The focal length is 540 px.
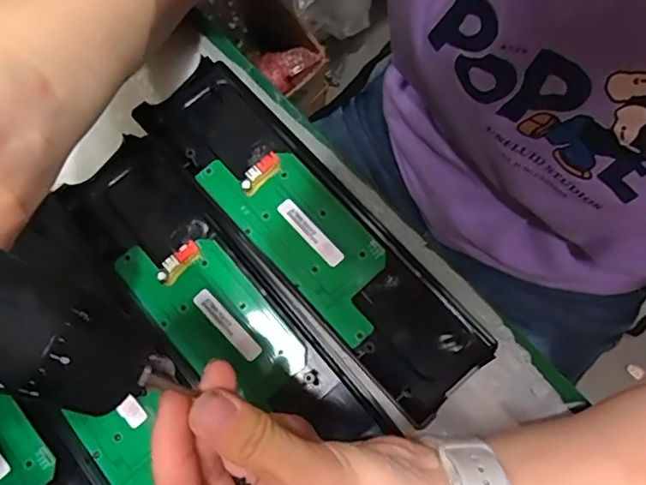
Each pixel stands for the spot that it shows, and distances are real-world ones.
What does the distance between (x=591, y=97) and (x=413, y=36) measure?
105mm

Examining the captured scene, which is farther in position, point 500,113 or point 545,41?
point 500,113

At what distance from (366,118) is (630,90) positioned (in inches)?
12.69

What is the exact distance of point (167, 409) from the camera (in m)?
0.19

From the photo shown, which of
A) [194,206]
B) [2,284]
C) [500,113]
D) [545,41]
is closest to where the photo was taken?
[2,284]

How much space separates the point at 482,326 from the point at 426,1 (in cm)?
18.2

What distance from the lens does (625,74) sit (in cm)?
23.8

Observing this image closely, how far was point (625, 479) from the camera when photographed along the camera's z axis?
0.23 m

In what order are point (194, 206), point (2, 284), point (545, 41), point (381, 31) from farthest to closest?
point (381, 31) > point (194, 206) > point (545, 41) > point (2, 284)

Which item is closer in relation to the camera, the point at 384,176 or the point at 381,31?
the point at 384,176

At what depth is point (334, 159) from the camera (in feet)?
1.13

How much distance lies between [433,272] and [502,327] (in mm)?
52

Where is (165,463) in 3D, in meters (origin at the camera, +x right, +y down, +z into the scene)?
(-0.055, 0.077, 0.188)

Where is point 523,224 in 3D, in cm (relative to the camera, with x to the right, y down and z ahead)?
(15.1, -1.4, 40.6)

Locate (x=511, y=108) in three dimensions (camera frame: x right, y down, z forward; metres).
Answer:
(0.100, -0.072, 0.286)

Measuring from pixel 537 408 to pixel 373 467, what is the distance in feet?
0.49

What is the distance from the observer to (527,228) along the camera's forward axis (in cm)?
41.0

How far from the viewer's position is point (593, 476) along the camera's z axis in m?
0.23

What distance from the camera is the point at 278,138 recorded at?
0.34m

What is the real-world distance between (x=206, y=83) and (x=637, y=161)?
0.25 meters

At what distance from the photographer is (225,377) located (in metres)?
0.20

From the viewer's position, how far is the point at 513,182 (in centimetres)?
33.1

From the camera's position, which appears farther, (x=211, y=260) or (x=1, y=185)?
(x=211, y=260)
